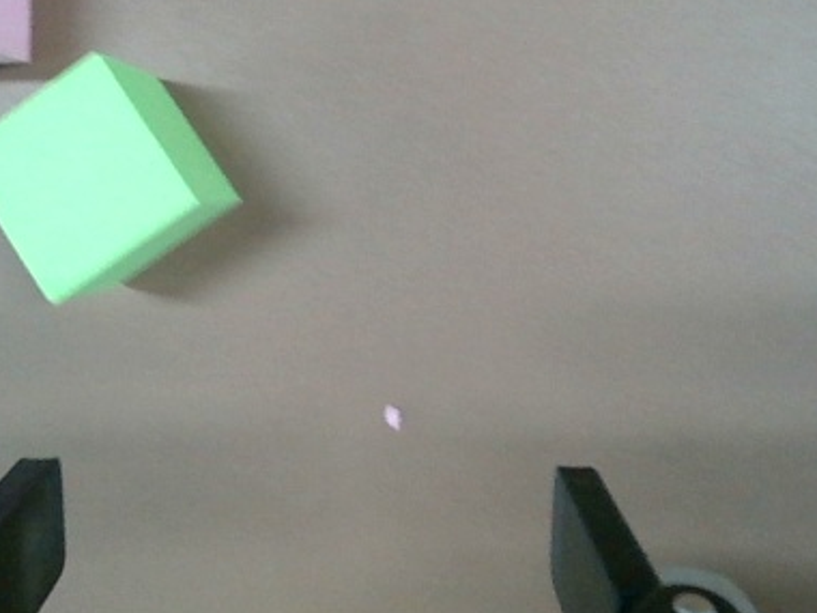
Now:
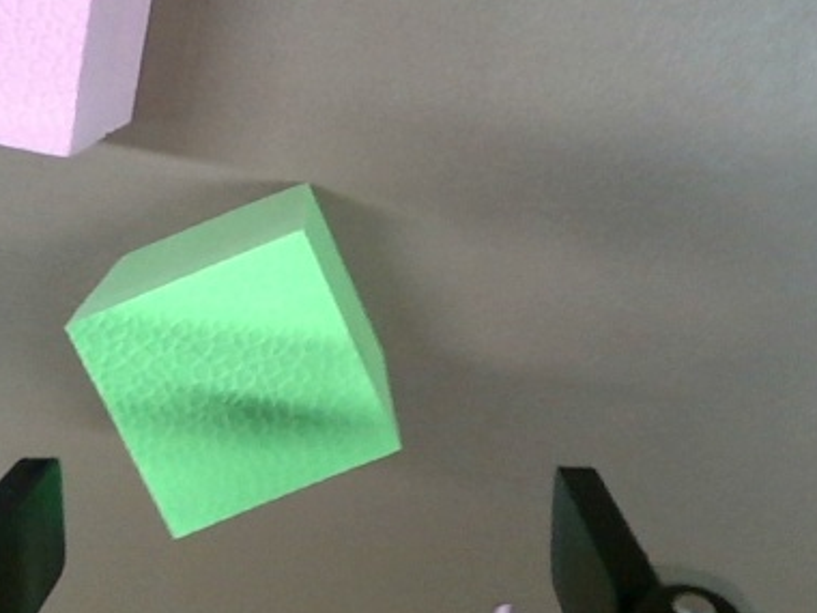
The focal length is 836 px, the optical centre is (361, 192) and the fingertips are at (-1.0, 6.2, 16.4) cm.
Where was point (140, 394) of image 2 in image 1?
[8, 189]
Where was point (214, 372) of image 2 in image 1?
[58, 168]
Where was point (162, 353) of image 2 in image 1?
[20, 161]
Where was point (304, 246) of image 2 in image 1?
[103, 68]
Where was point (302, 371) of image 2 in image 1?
[117, 154]
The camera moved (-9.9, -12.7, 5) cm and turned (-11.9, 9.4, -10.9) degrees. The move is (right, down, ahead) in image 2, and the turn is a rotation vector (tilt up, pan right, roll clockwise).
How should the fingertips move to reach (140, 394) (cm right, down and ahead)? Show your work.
In image 1: (8, 189)
Lens distortion: small
Without the rotation = (8, 189) rotated by (11.9, -9.4, 10.9) degrees = (-157, -85)
Parallax in y = -85 − 394 = -479 px
Pixels from centre = -85 − 192 = -277 px
Depth = (focal length × move down − pixels from centre × move ahead) / parallax = (836 × (-12.7) − (-277) × 5) / (-479) = (-10617.2 − (-1385)) / (-479) = -9232.2 / (-479) = 19.3 cm
Right of the camera = (x − centre x) × depth / focal length = (140 − 361) × 19.3 / 836 = -5.1 cm
Down from the camera = (y − centre y) × depth / focal length = (394 − 192) × 19.3 / 836 = 4.7 cm
Offset = (right, down, depth) − fingertips = (-5.1, 4.7, 19.3) − (-1.0, 6.2, 16.4) = (-4.1, -1.5, 2.9) cm
Between the fingers? no
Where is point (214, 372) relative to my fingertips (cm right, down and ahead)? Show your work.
In image 1: (58, 168)
Lens distortion: small
Without the rotation = (58, 168) rotated by (11.9, -9.4, 10.9) degrees = (-94, -97)
Parallax in y = -97 − 372 = -469 px
Pixels from centre = -97 − 192 = -289 px
Depth = (focal length × move down − pixels from centre × move ahead) / parallax = (836 × (-12.7) − (-289) × 5) / (-469) = (-10617.2 − (-1445)) / (-469) = -9172.2 / (-469) = 19.6 cm
Right of the camera = (x − centre x) × depth / focal length = (214 − 361) × 19.6 / 836 = -3.4 cm
Down from the camera = (y − centre y) × depth / focal length = (372 − 192) × 19.6 / 836 = 4.2 cm
Offset = (right, down, depth) − fingertips = (-3.4, 4.2, 19.6) − (-1.0, 6.2, 16.4) = (-2.4, -2.0, 3.2) cm
Between the fingers? no
